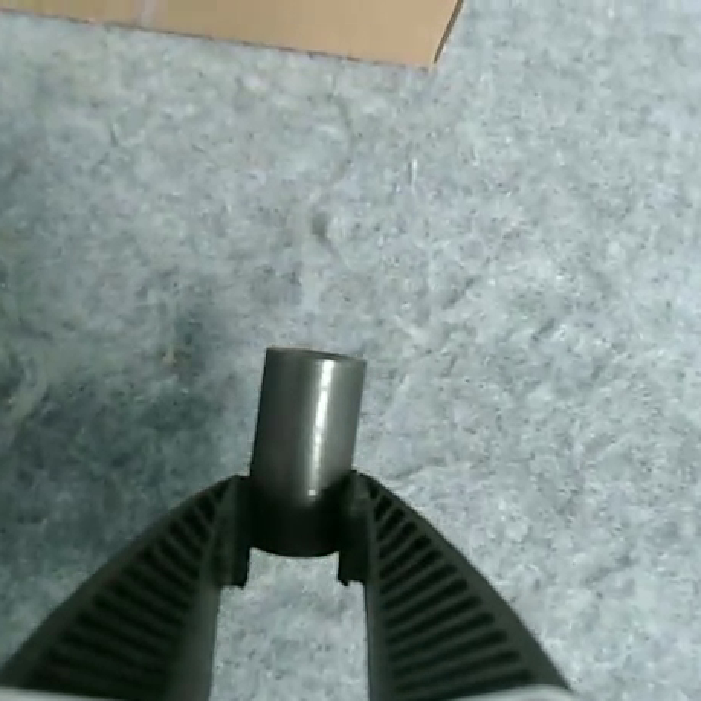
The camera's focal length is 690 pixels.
> gripper aperture needed for the dark sleeve at (309,420) (centimetres)?
1.9 centimeters
> From the image, estimate how long the dark sleeve at (309,420) really is. In centimetres, please.
3.7 centimeters
> I'd like to know the distance between the dark sleeve at (309,420) and the box at (240,23). In centimetres, please.
14.7 centimeters
> Which lies at the greater depth: the dark sleeve at (309,420) or the box at (240,23)?
The box
